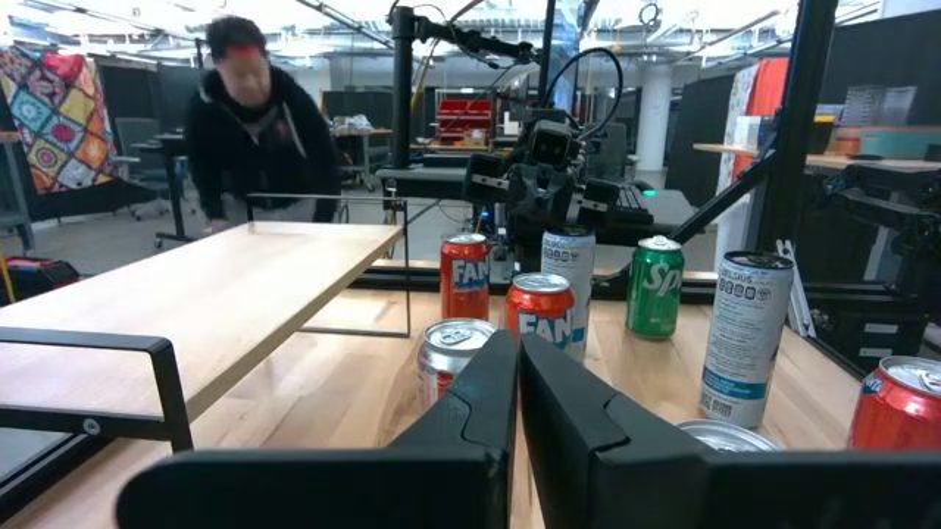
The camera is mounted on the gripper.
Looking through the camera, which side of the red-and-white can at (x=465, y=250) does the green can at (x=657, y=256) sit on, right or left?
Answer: right
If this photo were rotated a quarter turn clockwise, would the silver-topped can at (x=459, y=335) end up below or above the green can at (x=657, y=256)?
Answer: above
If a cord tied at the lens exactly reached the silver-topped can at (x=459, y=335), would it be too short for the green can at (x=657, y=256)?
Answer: yes
